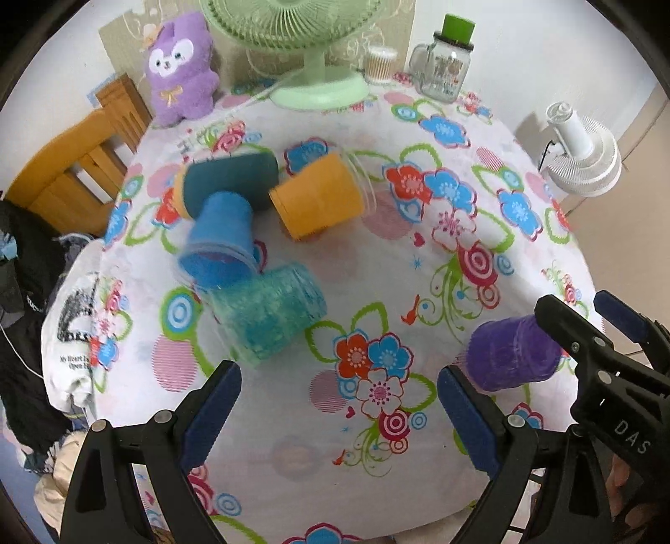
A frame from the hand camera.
(1) Quick one: depth of the spot at pixel (446, 498) (inches)? No need to be exact. Format: JSON
Solution: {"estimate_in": 7}
(2) What's the camera depth reading for the spot at pixel (399, 491) (inches)? No need to be exact. Format: JSON
Solution: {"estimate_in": 7}
(3) please estimate depth for the spot at pixel (297, 413)
Give it in inches. No need to be exact. Format: JSON
Solution: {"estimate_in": 8}
(4) The spot at pixel (346, 83) and the spot at pixel (483, 456): which of them is farther from the lens? Format: JSON
Solution: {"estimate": "spot at pixel (346, 83)"}
